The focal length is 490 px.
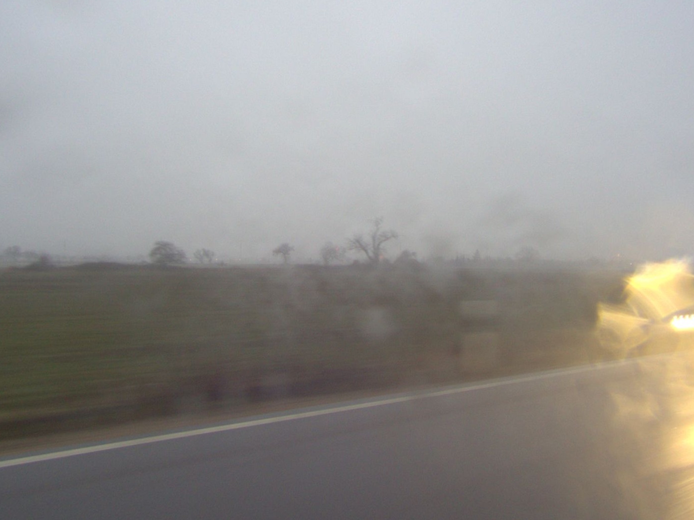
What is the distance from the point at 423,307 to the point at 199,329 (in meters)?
13.0

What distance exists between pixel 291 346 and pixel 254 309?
1012cm

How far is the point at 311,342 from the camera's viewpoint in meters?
14.4

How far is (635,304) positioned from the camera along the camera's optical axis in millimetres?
30044

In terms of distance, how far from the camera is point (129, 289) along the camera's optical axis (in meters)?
36.1

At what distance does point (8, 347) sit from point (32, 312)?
922 cm

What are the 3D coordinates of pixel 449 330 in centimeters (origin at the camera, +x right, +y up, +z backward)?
(357, -239, -1759)

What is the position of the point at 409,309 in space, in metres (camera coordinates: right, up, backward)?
(3.08, -2.36, -24.59)

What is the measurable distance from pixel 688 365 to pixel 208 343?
11.5 metres

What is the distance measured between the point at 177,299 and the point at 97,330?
42.0 feet

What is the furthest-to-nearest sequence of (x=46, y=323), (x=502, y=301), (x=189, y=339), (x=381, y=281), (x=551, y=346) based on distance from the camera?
(x=381, y=281), (x=502, y=301), (x=46, y=323), (x=189, y=339), (x=551, y=346)

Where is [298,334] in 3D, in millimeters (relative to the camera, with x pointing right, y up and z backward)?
(-1619, -2377, -16225)

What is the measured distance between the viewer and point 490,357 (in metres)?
8.47

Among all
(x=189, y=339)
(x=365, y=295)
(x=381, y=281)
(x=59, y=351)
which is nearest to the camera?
(x=59, y=351)

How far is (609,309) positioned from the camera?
27.5 meters

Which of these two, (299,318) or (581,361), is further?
(299,318)

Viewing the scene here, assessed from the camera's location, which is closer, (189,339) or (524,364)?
(524,364)

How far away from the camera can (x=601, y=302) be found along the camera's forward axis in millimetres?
30425

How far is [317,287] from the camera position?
138ft

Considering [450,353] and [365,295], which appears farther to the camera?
[365,295]

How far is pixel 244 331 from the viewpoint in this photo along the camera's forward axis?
16667mm

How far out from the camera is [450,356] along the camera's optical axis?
27.6 feet

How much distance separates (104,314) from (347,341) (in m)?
11.7
